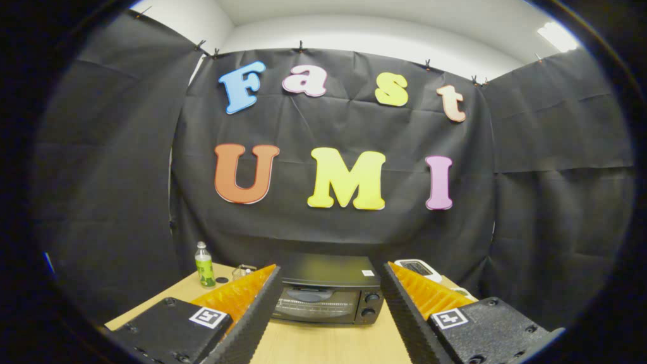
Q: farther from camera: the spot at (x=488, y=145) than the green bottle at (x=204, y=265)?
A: Yep
